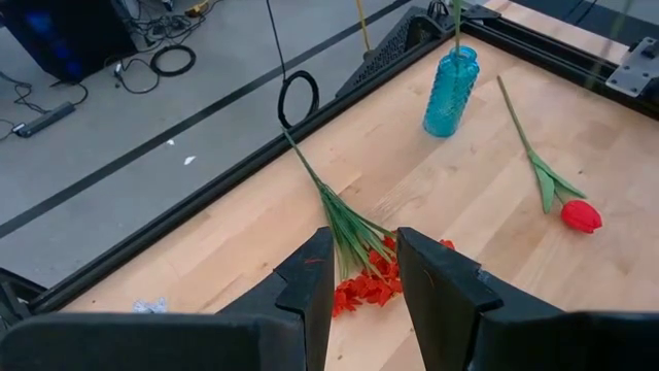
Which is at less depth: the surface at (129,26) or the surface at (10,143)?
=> surface at (10,143)
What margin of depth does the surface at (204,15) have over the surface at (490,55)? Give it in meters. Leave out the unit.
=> 1.85
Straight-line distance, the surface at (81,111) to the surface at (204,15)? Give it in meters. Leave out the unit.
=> 1.15
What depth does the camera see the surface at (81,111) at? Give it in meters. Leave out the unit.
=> 1.91
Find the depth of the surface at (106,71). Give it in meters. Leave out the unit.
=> 2.12
